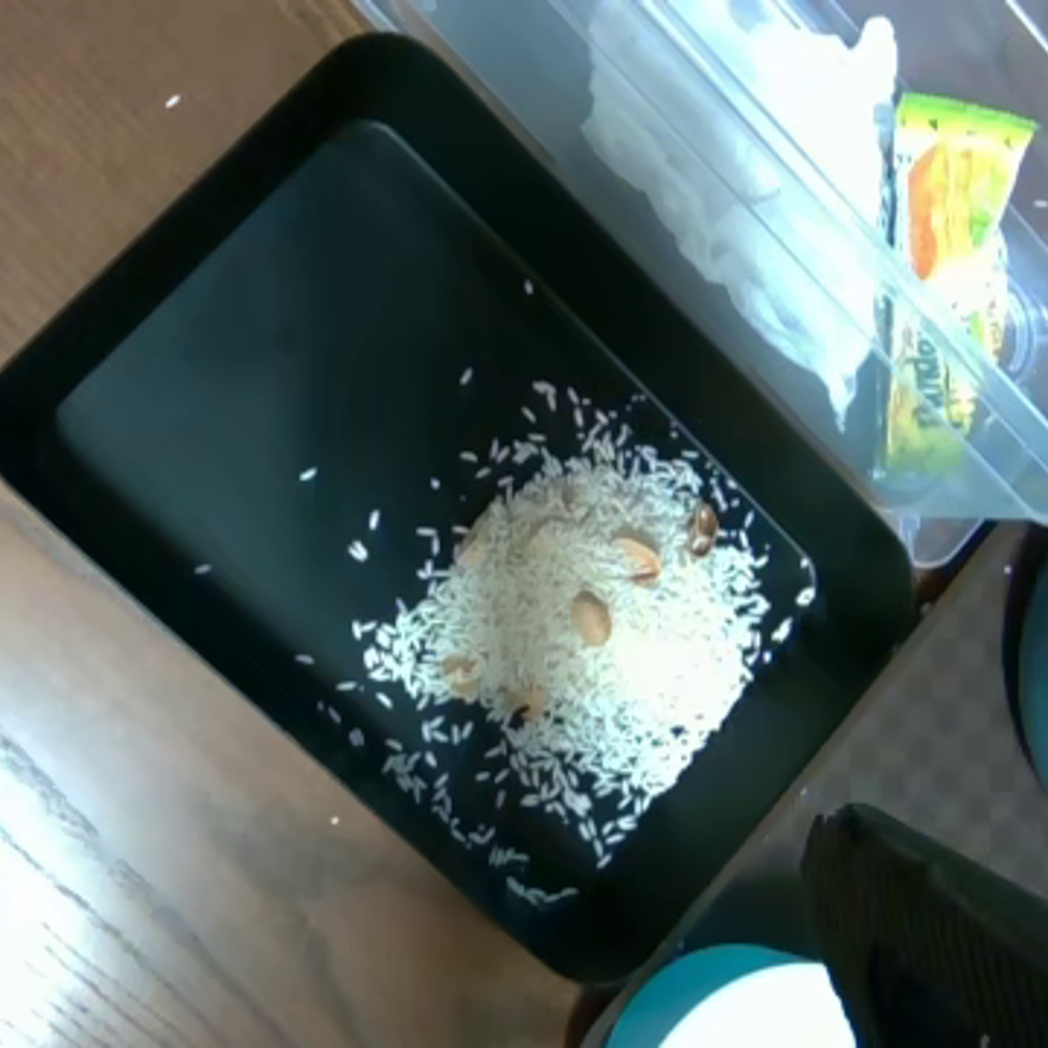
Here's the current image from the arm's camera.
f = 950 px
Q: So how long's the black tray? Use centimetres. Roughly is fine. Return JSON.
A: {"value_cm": 28}
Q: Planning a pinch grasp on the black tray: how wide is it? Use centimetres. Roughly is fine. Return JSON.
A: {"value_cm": 19}
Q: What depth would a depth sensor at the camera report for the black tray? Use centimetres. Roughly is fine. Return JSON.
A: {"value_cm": 32}
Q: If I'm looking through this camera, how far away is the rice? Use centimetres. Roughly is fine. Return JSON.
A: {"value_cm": 34}
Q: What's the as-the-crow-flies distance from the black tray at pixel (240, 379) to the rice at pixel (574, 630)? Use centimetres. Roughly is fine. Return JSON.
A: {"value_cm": 15}
